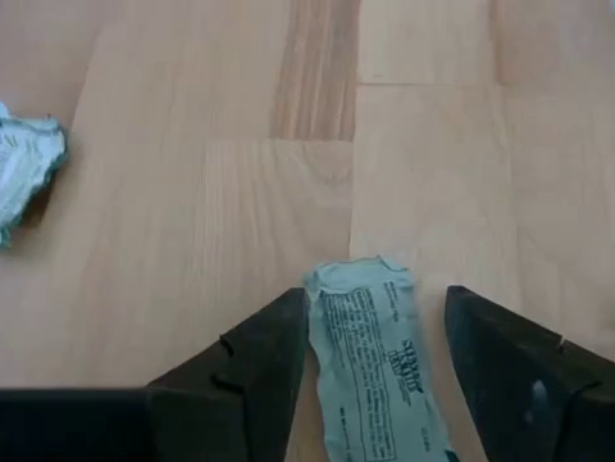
The range from the camera to the spot at pixel x=405, y=211 is 11.5 centimeters.
The camera's distance to the spot at pixel x=474, y=410 comes out to 8.5 centimeters.
The spot at pixel x=361, y=289 appears at a camera distance of 10.6 centimeters.
